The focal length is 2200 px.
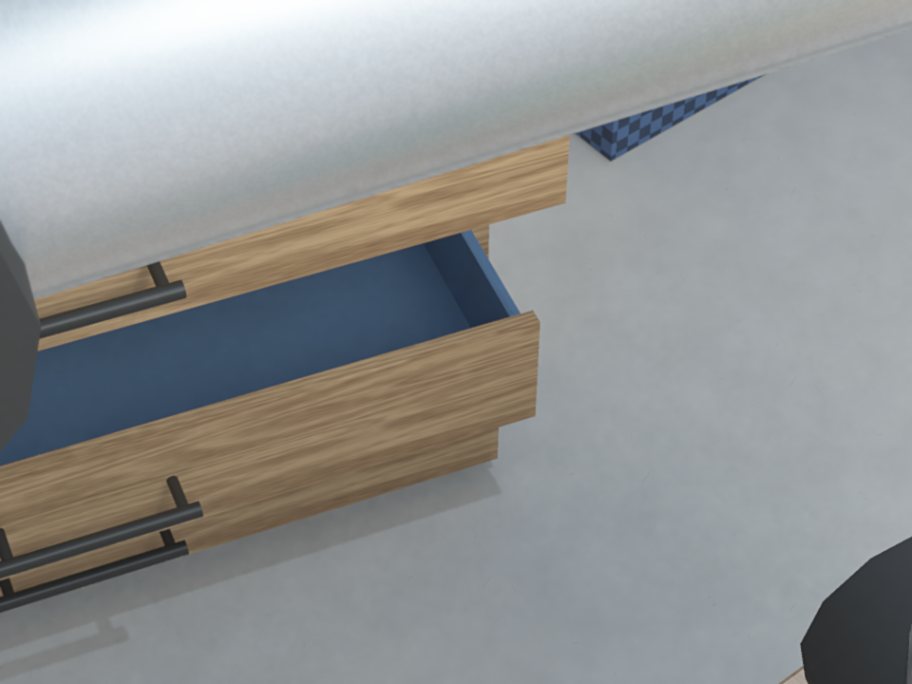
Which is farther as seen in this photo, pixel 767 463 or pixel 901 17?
pixel 767 463

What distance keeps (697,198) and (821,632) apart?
1.209m

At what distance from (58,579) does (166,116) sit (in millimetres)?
1189

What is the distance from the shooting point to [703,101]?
194.3 centimetres

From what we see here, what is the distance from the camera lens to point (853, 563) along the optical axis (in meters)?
1.613

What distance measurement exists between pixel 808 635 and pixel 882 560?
38mm

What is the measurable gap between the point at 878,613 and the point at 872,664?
0.052 ft

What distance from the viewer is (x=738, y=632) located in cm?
157.1

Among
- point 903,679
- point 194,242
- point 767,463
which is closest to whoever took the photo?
point 194,242

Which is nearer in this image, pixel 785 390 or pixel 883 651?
pixel 883 651

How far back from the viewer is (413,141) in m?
0.379

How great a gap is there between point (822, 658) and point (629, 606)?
2.944ft

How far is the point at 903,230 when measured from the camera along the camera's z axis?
185.3 cm

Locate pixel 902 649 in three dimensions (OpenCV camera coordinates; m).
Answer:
(0.135, 0.093, 0.663)

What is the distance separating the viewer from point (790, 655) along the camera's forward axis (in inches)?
61.32

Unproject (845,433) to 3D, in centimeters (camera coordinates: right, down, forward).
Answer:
(30.1, 7.1, 169.9)

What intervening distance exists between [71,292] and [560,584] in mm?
505

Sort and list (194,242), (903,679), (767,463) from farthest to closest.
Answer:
1. (767,463)
2. (903,679)
3. (194,242)

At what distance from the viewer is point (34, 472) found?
1.376 m

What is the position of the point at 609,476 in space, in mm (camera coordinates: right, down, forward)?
(117, 102, 1668)

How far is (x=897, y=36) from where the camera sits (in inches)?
79.85

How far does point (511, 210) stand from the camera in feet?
4.386

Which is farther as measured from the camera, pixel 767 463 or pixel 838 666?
pixel 767 463
